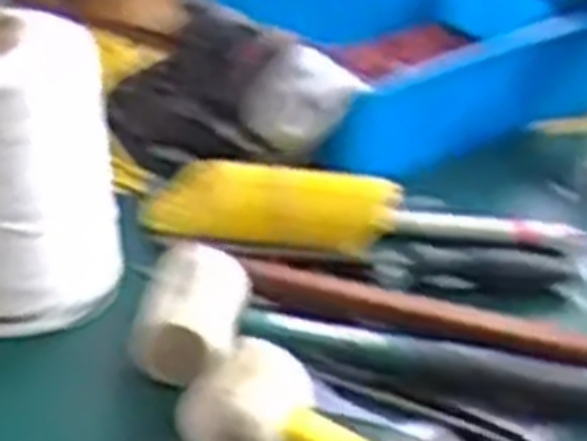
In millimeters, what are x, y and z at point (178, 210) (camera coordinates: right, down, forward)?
(-78, -7, 833)

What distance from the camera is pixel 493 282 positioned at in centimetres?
79.6

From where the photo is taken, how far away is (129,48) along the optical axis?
3.497 ft

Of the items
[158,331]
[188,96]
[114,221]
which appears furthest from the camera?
[188,96]

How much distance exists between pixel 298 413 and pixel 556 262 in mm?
254

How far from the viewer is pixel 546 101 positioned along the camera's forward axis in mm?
979

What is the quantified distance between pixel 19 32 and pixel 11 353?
19.4 cm

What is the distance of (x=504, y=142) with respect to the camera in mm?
988

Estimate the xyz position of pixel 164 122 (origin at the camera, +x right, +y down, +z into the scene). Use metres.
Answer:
(-0.100, -0.076, 0.950)

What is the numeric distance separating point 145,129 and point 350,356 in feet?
1.091

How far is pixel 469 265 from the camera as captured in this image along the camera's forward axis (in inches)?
31.37

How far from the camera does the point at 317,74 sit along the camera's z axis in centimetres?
81.9

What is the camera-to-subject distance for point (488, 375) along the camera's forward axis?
2.280 ft

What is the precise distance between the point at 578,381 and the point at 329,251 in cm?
17.4

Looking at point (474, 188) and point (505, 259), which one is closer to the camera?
point (505, 259)

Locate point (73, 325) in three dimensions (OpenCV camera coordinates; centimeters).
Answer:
(-13.6, 6.5, 75.8)

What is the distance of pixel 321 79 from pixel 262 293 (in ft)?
0.510

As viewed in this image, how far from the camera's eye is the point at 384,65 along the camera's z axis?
3.202ft

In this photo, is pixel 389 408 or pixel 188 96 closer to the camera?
pixel 389 408

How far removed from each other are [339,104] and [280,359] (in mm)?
236

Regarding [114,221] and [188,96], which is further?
[188,96]

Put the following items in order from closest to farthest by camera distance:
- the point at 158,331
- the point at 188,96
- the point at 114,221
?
the point at 158,331
the point at 114,221
the point at 188,96

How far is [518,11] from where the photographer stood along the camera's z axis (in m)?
1.084
